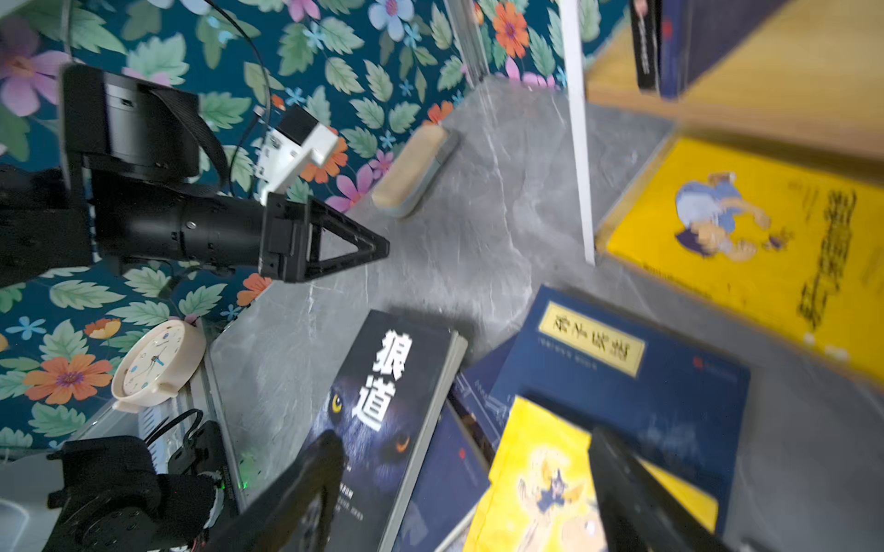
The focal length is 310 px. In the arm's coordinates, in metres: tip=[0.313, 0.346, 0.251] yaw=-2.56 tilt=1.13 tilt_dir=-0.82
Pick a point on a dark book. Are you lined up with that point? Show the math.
Dark book: at (385, 399)
Going straight down, the gripper lands at: (542, 484)
Gap right in the picture ≈ -0.152 m
Gap up in the picture ≈ 0.073 m
Picture right, in the arm's axes = (cos(yaw), sin(yaw)) = (cos(-2.56), sin(-2.56)) = (-0.836, -0.549)
Picture up, in the arm's axes = (-sin(yaw), cos(yaw)) = (0.549, -0.836)
Move = gap right · picture right + gap up · picture up = -0.152 · (-0.836, -0.549) + 0.073 · (0.549, -0.836) = (0.167, 0.022) m
Target = tip + move = (0.313, 0.346) + (0.167, 0.022) = (0.480, 0.368) m
Length of the move = √(0.167² + 0.022²) = 0.168 m
Lined up (within 0.02 m)? 0.168 ≥ 0.02, so no
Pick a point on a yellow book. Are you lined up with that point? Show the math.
Yellow book: at (756, 231)
Going straight down, the gripper lands at: (542, 484)
Gap right in the picture ≈ 0.216 m
Gap up in the picture ≈ 0.169 m
Picture right, in the arm's axes = (cos(yaw), sin(yaw)) = (cos(-2.56), sin(-2.56)) = (-0.836, -0.549)
Picture up, in the arm's axes = (-sin(yaw), cos(yaw)) = (0.549, -0.836)
Move = gap right · picture right + gap up · picture up = 0.216 · (-0.836, -0.549) + 0.169 · (0.549, -0.836) = (-0.088, -0.260) m
Target = tip + move = (0.313, 0.346) + (-0.088, -0.260) = (0.225, 0.086) m
Length of the move = √((-0.088)² + (-0.260)²) = 0.274 m
Lined up (within 0.02 m)? 0.274 ≥ 0.02, so no
